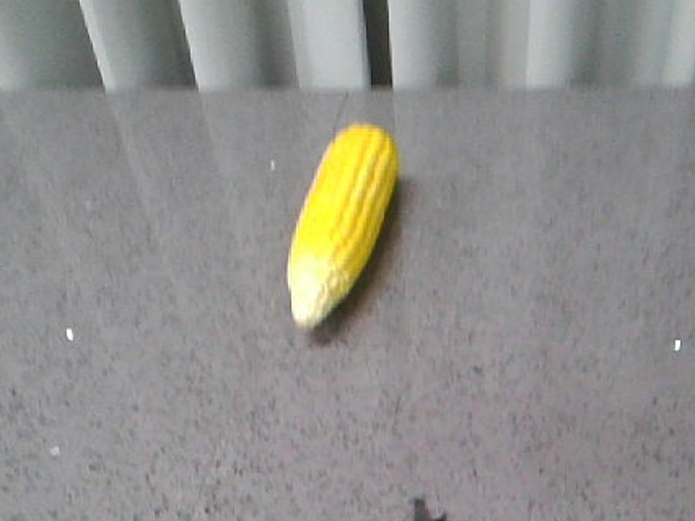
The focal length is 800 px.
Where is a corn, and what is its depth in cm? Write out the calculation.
Location: (347, 201)
Edge pixels: (300, 213), (376, 239)
Apparent size = √((376 - 300)² + (239 - 213)²) = 80 px
Physical size ≈ 4.6 cm
Distance from the camera = focal length · physical size / apparent size = 800 · 4.6 / 80 = 46.0 cm
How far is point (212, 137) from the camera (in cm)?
62.9
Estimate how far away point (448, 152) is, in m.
0.592
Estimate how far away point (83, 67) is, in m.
0.727
